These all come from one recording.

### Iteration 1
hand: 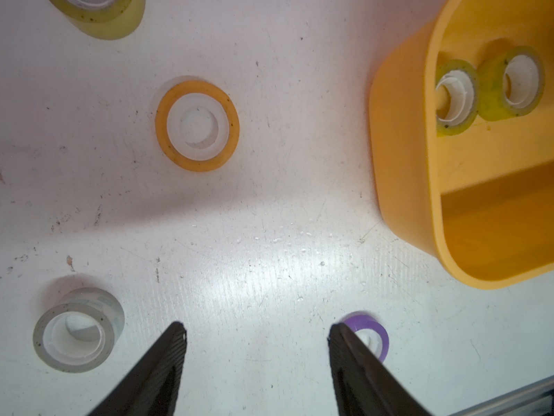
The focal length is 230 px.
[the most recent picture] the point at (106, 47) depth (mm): 132

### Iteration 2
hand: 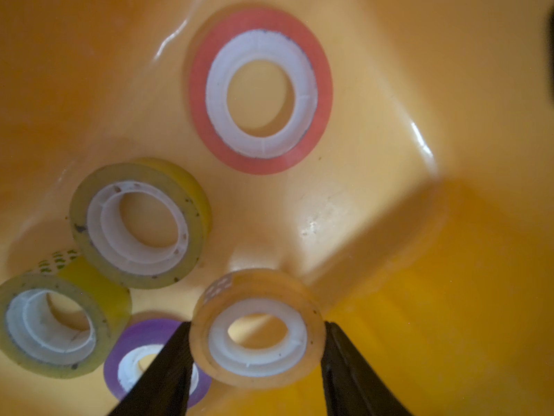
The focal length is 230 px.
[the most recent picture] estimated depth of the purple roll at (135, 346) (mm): 106
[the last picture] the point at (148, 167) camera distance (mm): 77
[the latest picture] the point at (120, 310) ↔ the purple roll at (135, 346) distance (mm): 20
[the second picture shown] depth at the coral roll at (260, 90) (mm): 92
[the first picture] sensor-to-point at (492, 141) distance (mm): 219
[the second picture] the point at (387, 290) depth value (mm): 121
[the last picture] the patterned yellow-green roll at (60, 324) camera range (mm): 102
